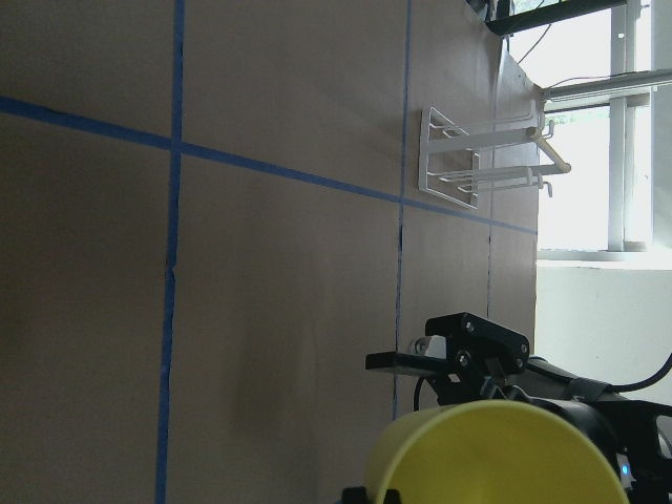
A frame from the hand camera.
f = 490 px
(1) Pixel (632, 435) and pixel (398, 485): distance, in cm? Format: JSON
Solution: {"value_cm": 18.4}
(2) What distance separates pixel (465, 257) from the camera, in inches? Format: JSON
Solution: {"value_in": 36.8}
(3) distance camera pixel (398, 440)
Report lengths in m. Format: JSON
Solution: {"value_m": 0.207}
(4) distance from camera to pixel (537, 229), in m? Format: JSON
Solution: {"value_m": 1.367}
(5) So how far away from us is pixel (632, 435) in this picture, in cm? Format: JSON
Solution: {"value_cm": 32.5}
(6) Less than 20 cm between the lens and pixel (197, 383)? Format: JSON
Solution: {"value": false}
